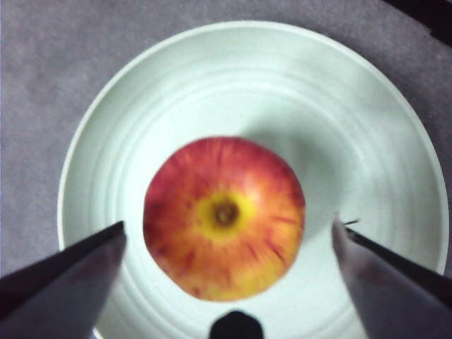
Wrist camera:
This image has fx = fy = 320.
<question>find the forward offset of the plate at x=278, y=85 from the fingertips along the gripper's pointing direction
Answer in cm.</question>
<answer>6.7 centimeters</answer>
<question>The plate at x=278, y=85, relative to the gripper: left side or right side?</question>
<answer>right</answer>
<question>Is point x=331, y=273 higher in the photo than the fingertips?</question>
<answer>no</answer>
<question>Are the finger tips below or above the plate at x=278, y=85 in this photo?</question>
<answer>below</answer>
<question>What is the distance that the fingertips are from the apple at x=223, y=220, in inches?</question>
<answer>0.6 inches</answer>
